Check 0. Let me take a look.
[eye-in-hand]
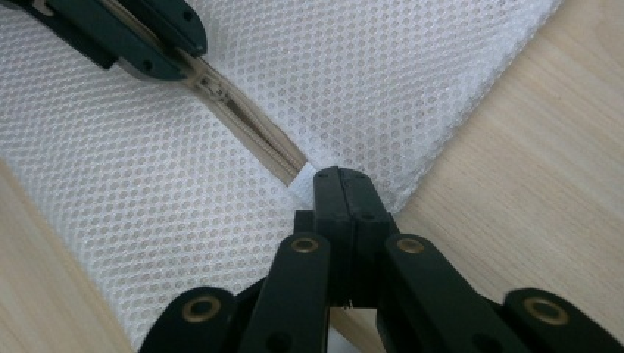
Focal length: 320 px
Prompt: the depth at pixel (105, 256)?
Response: 11.8 cm

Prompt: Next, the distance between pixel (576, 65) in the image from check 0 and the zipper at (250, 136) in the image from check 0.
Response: 12.2 cm

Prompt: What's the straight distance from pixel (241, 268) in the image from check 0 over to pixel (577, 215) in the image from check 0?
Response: 11.0 cm

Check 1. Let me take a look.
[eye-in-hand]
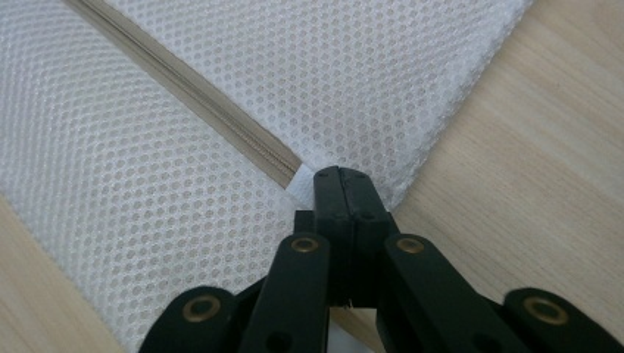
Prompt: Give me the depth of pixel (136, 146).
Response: 10.6 cm

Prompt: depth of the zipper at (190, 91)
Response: 12.7 cm

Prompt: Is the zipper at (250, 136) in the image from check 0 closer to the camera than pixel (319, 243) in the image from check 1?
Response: no

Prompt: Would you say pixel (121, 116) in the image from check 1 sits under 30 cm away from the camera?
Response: yes

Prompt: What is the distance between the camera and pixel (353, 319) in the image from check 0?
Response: 9.8 cm

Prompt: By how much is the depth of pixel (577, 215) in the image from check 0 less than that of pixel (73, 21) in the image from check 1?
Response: 3.8 cm

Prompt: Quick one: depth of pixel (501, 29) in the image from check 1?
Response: 11.3 cm

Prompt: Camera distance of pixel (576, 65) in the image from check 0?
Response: 11.5 cm

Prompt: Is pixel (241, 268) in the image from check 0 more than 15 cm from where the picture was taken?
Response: no

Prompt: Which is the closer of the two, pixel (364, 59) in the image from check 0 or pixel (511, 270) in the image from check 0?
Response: pixel (511, 270) in the image from check 0

